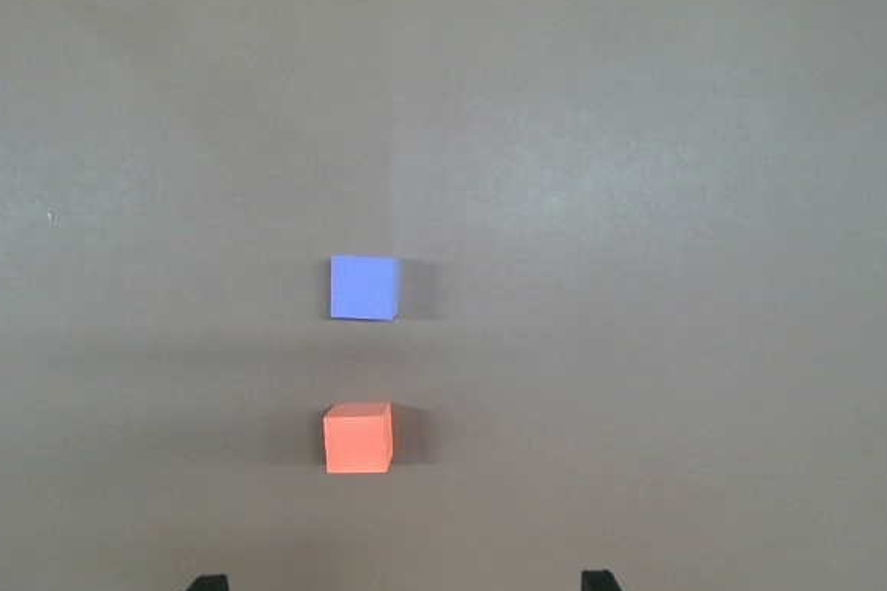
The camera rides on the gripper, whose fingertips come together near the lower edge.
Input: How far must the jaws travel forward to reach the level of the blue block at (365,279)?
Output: 429 mm
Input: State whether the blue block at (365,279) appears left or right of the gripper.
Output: left
